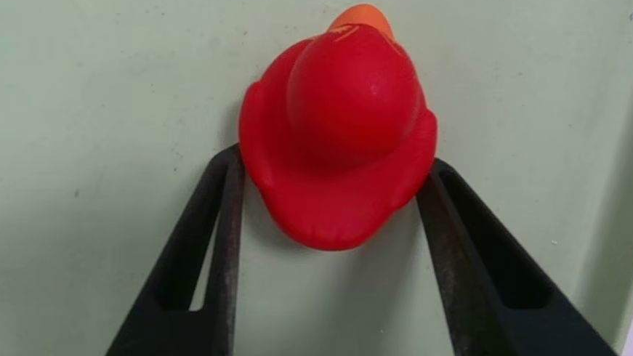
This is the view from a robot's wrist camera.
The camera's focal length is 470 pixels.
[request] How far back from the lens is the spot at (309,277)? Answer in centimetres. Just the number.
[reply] 13.0
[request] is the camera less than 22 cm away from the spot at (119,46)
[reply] yes
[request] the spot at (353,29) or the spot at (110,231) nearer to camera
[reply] spot at (353,29)
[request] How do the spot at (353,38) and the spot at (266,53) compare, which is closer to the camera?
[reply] spot at (353,38)
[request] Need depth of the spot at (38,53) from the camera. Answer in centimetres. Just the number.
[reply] 11.8
